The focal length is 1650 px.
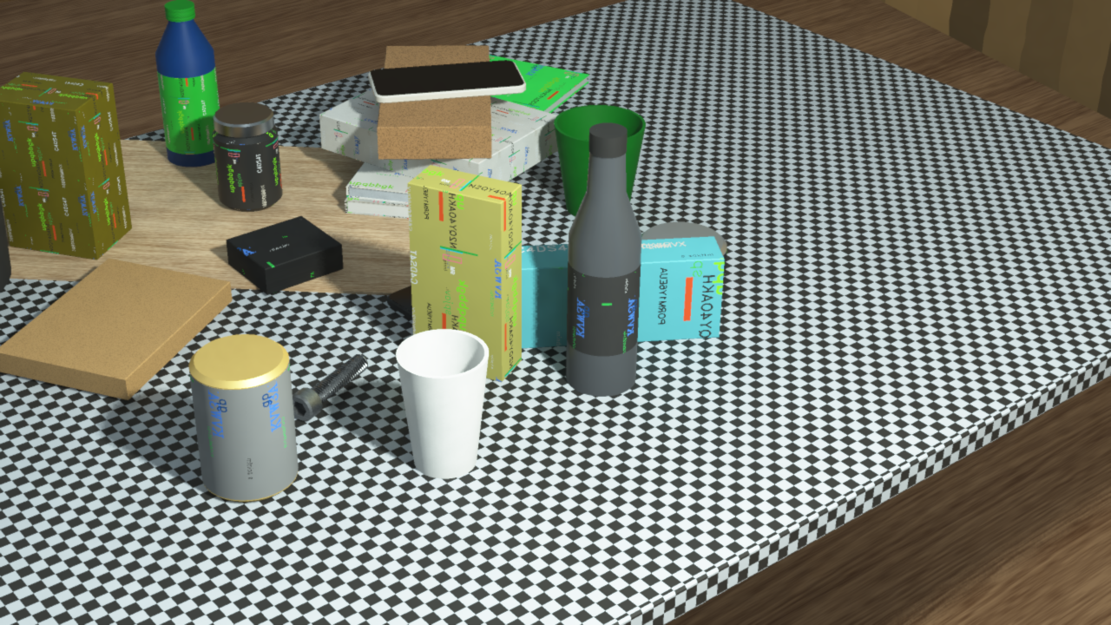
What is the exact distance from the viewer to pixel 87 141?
152.7 cm

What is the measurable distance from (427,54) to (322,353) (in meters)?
0.46

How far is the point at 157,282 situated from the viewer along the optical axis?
1499 mm

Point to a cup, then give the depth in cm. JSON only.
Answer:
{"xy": [443, 398], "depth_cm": 123.8}

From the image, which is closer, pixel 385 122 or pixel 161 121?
pixel 385 122

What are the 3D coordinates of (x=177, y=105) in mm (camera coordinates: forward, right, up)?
(1722, -395, 216)

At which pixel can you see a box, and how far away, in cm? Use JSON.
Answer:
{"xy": [62, 166], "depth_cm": 153.4}

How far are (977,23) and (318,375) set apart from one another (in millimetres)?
2998

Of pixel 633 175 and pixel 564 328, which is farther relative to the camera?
pixel 633 175

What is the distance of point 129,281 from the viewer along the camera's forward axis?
1500 mm

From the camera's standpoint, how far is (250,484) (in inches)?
48.99

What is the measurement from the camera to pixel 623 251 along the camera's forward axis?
132.2 cm

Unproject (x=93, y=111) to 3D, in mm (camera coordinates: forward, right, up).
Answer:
(1529, -429, 187)

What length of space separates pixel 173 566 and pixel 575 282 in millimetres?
391

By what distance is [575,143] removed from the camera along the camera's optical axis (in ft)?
5.30

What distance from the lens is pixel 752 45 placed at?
6.851 feet

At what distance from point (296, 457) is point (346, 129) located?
1.712 feet

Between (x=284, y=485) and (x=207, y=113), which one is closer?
(x=284, y=485)

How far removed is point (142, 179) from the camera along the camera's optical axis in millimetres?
1731
